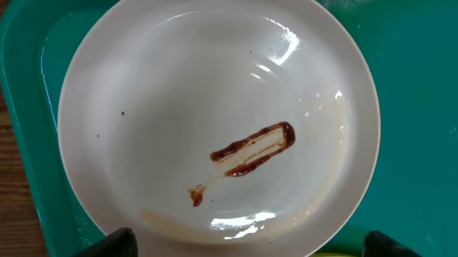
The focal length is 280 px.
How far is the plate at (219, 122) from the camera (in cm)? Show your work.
True size ≈ 18.7 cm
Opposite edges: (58, 134), (378, 134)
Size in the image = 378 − 58 = 320 px
Depth = focal length × true size / size in the image = 280 × 18.7 / 320 = 16.4 cm
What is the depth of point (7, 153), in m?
0.178
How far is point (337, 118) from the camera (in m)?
0.169
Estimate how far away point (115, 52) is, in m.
0.161
